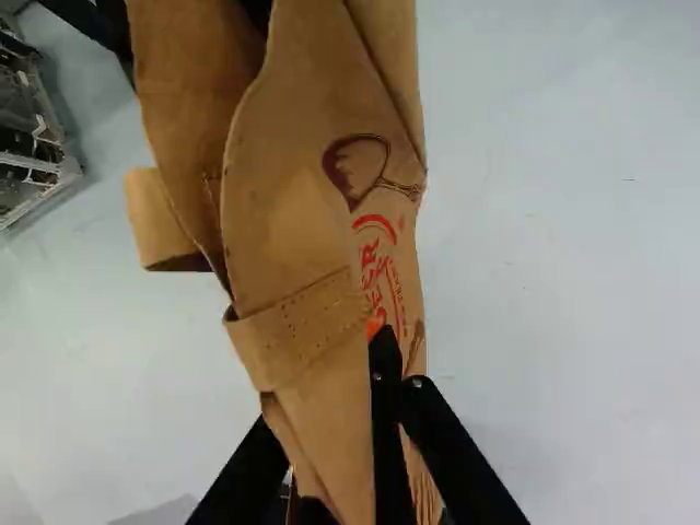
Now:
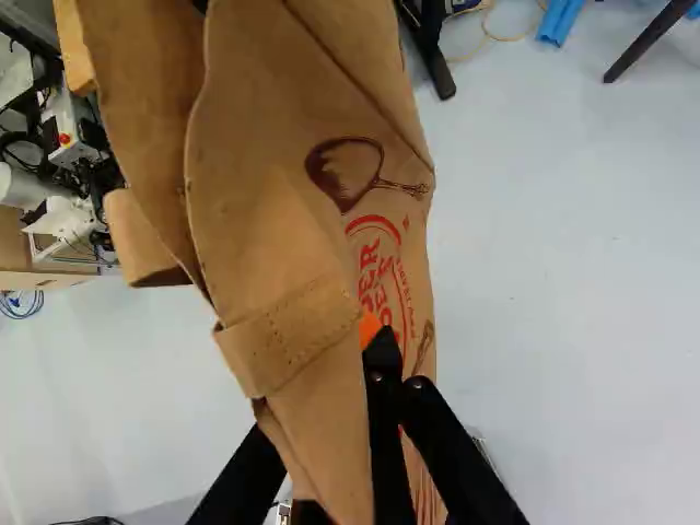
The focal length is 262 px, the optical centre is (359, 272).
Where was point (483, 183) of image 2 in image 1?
[477, 101]
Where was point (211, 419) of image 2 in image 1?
[136, 433]
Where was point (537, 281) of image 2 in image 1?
[541, 238]
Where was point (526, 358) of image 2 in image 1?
[523, 333]
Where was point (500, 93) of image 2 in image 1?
out of view
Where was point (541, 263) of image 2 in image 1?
[548, 213]
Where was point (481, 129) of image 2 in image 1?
[474, 19]
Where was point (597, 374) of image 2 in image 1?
[603, 346]
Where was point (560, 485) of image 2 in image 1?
[553, 467]
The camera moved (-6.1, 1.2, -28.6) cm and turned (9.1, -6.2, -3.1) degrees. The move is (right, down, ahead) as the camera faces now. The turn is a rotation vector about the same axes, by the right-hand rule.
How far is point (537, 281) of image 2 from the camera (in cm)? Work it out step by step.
Match in image 1: (541, 238)
Lens distortion: small
With the camera's turn undone = (541, 238) rotated by (-9.1, 6.2, 3.1) degrees = (586, 290)
Disparity in x = 586 - 537 = 49 px
Pixels from centre = 586 - 359 = 227 px
Depth = (focal length * move right - pixels from centre * move ahead) / disparity = (262 * (-6.1) - 227 * (-28.6)) / 49 = (-1598.2 - (-6492.2)) / 49 = 4894 / 49 = 99.9 cm
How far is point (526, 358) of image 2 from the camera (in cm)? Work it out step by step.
Match in image 1: (523, 333)
Lens distortion: small
With the camera's turn undone = (523, 333) rotated by (-9.1, 6.2, 3.1) degrees = (571, 397)
Disparity in x = 571 - 526 = 45 px
Pixels from centre = 571 - 359 = 212 px
Depth = (focal length * move right - pixels from centre * move ahead) / disparity = (262 * (-6.1) - 212 * (-28.6)) / 45 = (-1598.2 - (-6063.2)) / 45 = 4465 / 45 = 99.2 cm
